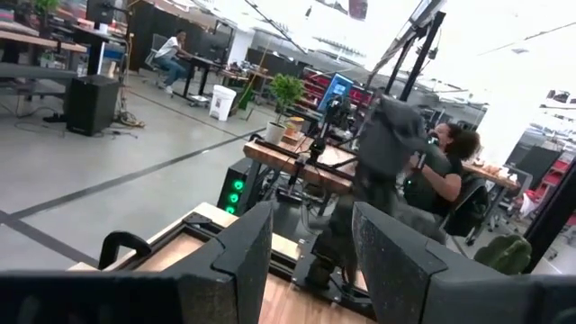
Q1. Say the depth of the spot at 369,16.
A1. ~16.1 ft

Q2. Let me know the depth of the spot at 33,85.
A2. ~10.7 ft

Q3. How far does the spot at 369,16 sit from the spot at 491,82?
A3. ~7.3 ft

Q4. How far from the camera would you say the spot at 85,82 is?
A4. ~10.0 ft

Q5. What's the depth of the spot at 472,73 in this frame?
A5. ~14.9 ft

